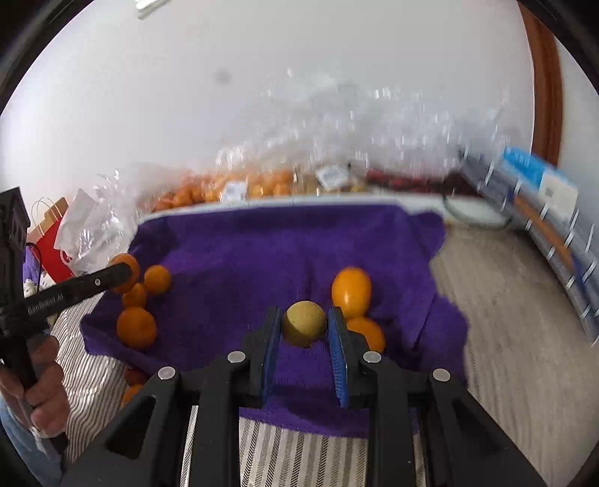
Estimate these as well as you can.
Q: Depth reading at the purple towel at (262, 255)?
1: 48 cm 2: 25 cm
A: 2
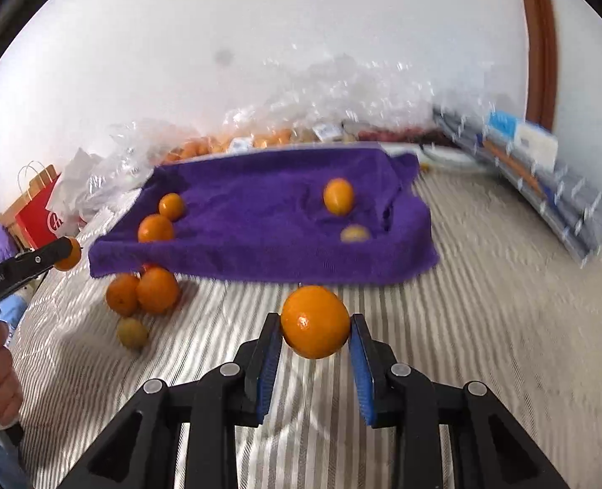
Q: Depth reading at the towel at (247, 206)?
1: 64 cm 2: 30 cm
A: 2
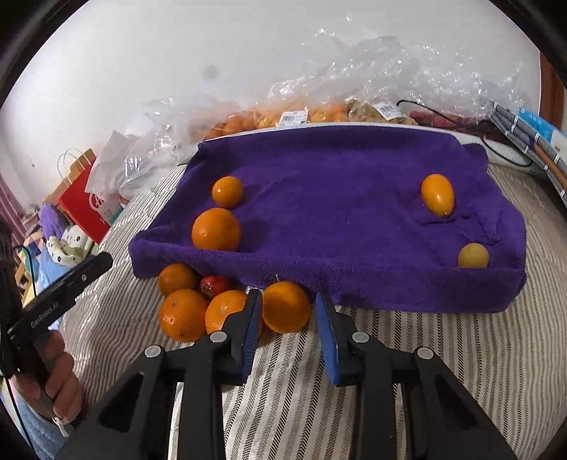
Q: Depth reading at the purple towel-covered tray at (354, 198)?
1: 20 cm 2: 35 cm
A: 1
